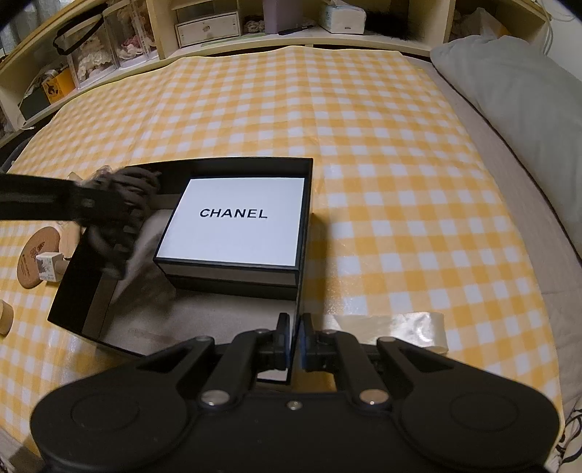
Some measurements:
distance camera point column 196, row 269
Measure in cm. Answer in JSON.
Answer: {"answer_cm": 18.9}
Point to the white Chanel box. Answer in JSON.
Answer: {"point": [236, 222]}
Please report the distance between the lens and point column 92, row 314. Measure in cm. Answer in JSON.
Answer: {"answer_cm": 18.8}
